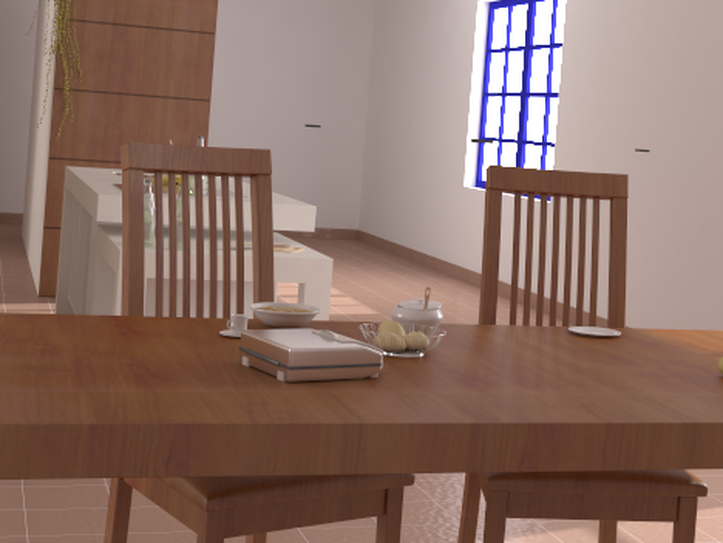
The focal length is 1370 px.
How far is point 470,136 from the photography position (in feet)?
34.4

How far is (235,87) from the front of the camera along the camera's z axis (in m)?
13.0

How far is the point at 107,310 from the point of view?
5.64m

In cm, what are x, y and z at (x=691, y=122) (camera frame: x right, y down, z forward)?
(174, -78, 708)

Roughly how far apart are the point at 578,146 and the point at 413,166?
3.45 meters

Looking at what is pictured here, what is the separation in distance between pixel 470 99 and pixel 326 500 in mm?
8114

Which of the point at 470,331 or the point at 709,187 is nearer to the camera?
the point at 470,331

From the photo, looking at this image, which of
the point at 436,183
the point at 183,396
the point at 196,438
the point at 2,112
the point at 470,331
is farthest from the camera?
the point at 2,112

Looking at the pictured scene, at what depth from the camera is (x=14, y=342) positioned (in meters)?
2.28

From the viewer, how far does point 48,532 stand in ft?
12.3

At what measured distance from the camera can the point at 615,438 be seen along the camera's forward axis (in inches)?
76.3

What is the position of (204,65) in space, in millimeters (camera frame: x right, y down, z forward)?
(-931, -1226, 8193)

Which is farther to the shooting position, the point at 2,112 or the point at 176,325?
the point at 2,112

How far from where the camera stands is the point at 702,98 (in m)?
6.98

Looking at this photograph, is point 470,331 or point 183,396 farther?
point 470,331

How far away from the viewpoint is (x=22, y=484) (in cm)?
420

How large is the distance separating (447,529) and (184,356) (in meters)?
1.89

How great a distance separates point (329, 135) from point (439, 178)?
2430 millimetres

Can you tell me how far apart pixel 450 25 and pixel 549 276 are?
298 cm

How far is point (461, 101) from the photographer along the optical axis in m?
10.7

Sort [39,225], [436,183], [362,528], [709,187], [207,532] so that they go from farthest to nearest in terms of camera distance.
1. [436,183]
2. [39,225]
3. [709,187]
4. [362,528]
5. [207,532]

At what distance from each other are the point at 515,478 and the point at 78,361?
91 cm

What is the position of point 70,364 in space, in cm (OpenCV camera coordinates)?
(-43, 14, 213)
